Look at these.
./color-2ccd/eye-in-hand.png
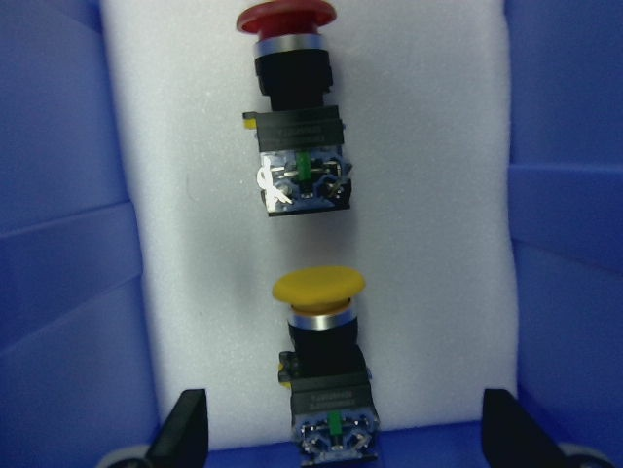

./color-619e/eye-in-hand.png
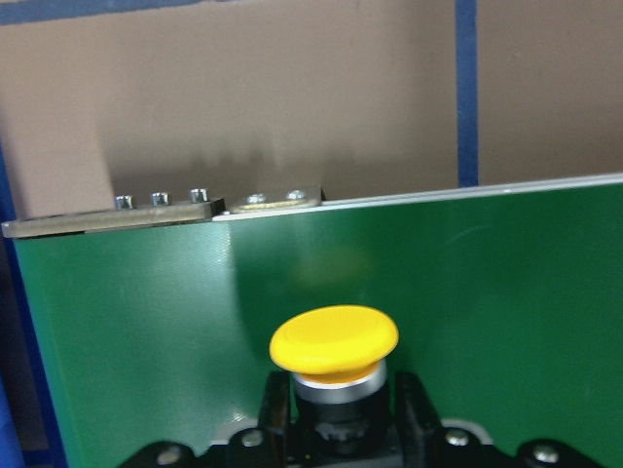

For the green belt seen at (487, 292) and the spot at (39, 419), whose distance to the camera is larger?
spot at (39, 419)
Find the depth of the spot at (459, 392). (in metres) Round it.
0.17
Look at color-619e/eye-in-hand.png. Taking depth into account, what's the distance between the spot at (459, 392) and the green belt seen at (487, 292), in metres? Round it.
0.04
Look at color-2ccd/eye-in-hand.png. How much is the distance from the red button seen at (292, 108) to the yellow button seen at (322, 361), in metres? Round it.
0.10
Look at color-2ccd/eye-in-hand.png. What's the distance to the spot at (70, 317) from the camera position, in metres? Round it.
0.15
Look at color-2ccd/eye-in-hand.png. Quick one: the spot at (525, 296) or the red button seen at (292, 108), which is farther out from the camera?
spot at (525, 296)
